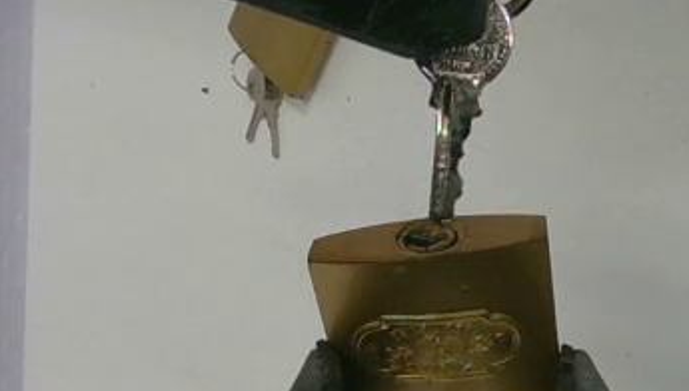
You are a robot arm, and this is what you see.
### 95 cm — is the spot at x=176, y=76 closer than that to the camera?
Yes.

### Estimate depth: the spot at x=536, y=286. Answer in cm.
Roughly 13 cm.

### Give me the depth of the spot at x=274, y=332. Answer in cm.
Somewhere near 50 cm.

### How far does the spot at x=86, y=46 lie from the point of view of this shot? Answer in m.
It's roughly 0.63 m from the lens.

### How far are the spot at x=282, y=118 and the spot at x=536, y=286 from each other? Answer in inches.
Approximately 14 in.

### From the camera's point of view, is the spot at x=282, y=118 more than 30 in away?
No.

